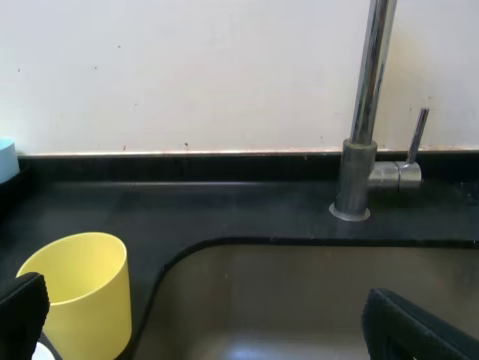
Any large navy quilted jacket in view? Nope
